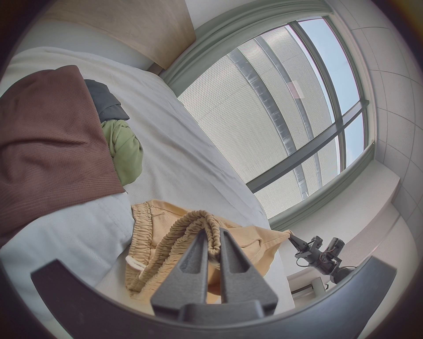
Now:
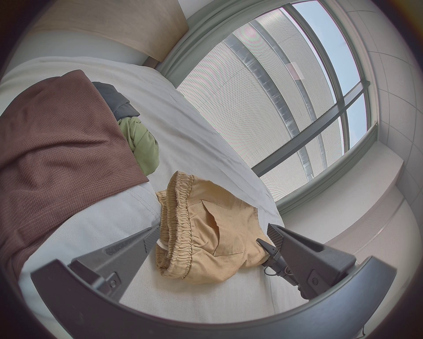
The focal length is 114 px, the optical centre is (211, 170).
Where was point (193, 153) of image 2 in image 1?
[184, 164]
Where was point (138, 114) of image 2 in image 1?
[127, 117]
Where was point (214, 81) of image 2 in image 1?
[215, 94]
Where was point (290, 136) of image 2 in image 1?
[287, 154]
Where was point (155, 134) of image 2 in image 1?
[143, 141]
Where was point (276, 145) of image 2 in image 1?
[272, 162]
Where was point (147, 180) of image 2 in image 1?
[123, 190]
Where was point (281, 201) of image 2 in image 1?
[274, 219]
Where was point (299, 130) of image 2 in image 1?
[296, 148]
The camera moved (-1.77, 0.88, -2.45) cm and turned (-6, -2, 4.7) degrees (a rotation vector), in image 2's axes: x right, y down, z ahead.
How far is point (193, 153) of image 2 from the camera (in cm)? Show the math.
In image 1: (184, 164)
Lens distortion: small
Without the rotation = (184, 164) rotated by (6, 2, -4.7) degrees = (187, 154)
Parallax in x = 187 - 193 = -6 px, too small to triangulate
Depth by eye ≈ 40.6 cm
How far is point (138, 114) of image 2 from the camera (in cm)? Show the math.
In image 1: (127, 117)
Lens distortion: too large to triangulate
Depth by eye ≈ 22.2 cm
